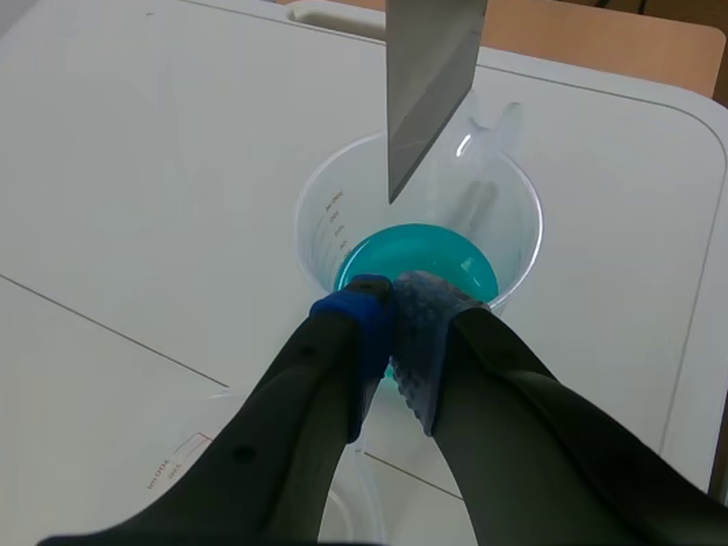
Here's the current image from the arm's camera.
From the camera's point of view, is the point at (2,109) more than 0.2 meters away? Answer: yes
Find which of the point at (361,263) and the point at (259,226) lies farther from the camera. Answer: the point at (259,226)
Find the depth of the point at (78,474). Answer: approx. 0.260 meters
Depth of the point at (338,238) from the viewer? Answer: approx. 0.260 meters
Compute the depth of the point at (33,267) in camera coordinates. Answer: approx. 0.323 meters
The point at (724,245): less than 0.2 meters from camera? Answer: no
